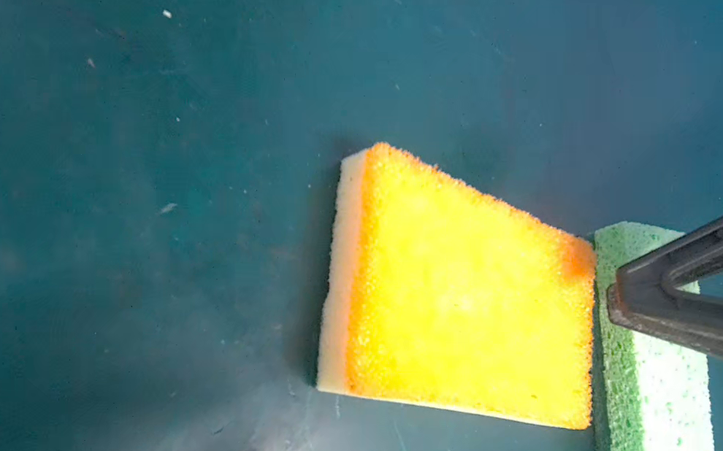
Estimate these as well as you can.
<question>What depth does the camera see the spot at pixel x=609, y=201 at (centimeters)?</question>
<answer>~26 cm.</answer>
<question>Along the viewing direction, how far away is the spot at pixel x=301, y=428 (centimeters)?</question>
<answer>~14 cm.</answer>
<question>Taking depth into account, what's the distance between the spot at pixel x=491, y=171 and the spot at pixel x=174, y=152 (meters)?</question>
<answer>~0.13 m.</answer>
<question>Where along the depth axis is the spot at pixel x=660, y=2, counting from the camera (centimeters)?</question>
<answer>~32 cm.</answer>
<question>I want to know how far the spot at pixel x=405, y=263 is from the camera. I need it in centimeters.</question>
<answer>~14 cm.</answer>
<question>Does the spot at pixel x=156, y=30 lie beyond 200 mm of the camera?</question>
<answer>Nope.</answer>
